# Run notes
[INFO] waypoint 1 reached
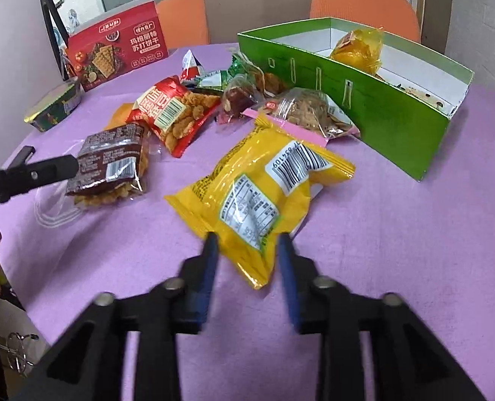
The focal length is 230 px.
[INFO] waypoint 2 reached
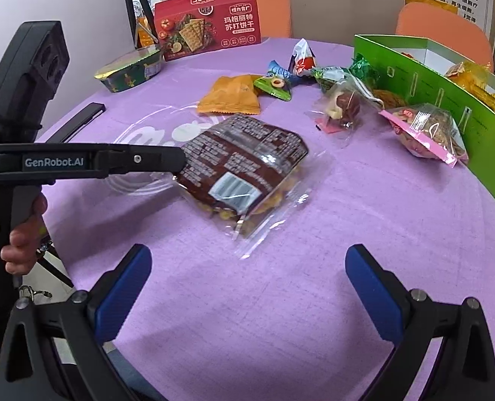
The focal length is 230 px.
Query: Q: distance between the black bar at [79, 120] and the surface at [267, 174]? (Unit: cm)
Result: 35.2 cm
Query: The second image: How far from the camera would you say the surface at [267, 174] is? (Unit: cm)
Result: 14.5 cm
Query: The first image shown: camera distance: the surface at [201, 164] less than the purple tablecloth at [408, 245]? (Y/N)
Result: N
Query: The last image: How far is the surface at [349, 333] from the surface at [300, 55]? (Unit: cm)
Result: 30.6 cm
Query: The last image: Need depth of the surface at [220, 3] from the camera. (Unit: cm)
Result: 35.3 cm
